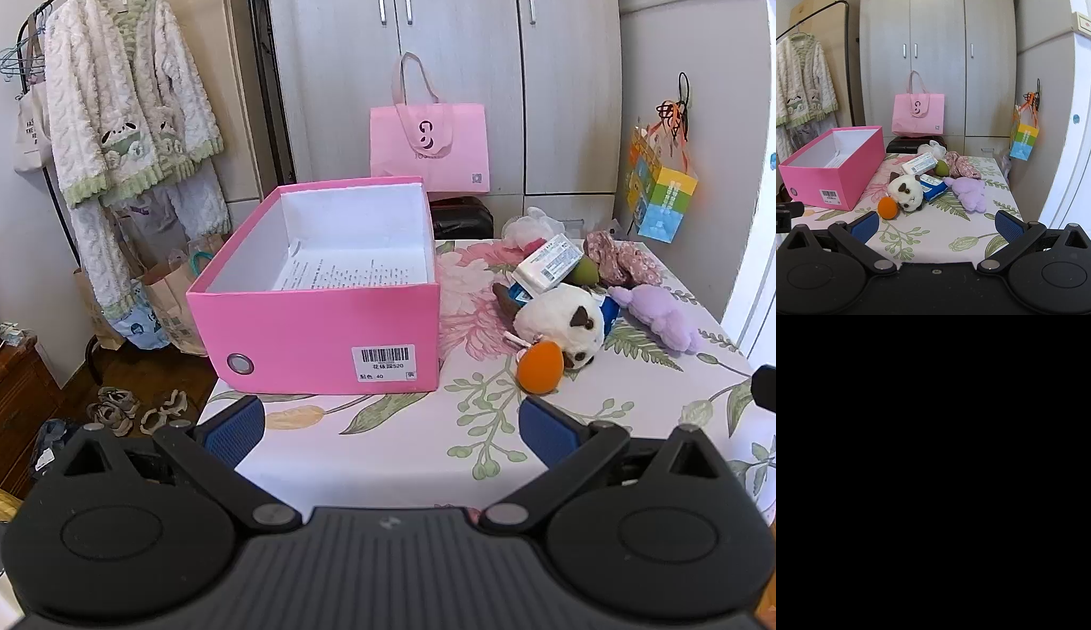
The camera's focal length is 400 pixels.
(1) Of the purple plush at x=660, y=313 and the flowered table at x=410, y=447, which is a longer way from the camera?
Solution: purple plush
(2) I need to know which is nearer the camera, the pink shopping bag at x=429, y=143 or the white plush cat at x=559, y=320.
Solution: white plush cat
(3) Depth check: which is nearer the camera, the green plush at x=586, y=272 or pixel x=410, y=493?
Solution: pixel x=410, y=493
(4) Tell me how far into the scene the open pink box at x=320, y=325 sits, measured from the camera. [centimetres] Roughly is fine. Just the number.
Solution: 30
